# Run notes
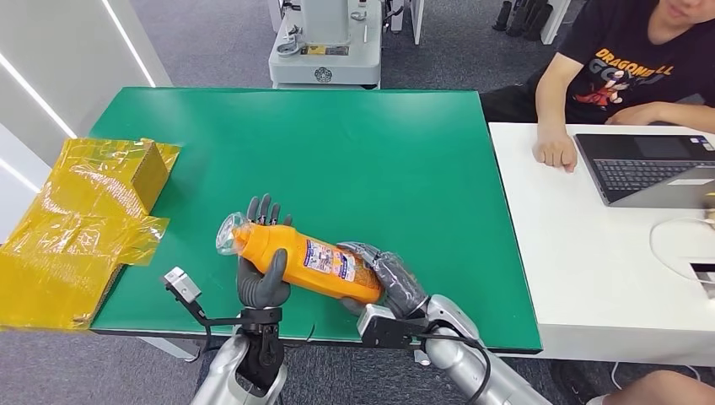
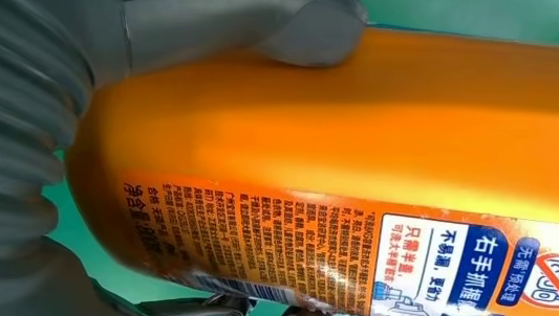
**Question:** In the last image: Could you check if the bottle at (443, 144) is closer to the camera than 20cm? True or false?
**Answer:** True.

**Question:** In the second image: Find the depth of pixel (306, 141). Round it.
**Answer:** 9cm.

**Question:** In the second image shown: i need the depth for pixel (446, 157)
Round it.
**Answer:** 9cm.

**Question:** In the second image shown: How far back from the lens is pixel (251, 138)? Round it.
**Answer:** 9cm.

